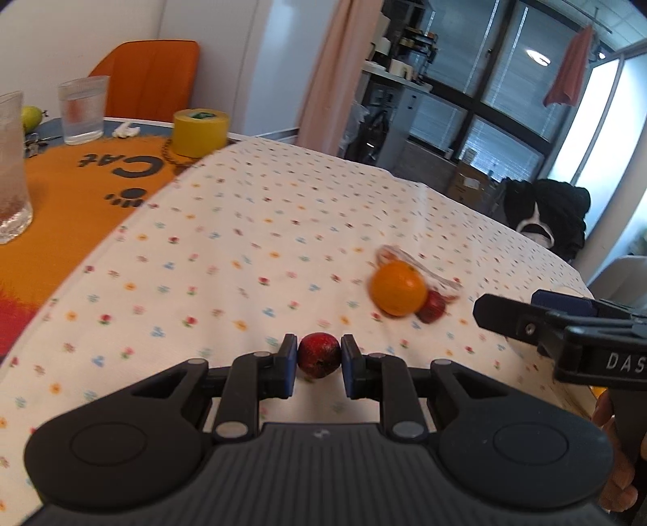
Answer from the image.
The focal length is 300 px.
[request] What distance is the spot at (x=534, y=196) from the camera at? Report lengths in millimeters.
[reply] 966 mm
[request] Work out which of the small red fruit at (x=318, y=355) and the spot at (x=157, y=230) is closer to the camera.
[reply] the small red fruit at (x=318, y=355)
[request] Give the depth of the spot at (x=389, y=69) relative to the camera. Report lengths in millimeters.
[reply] 1536 mm
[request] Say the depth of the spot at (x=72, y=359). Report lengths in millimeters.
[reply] 121 mm
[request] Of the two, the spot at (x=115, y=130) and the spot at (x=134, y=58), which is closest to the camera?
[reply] the spot at (x=115, y=130)
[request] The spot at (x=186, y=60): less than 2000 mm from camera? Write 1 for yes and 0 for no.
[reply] 1
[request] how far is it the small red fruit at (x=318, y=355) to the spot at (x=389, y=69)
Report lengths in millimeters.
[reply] 1952 mm
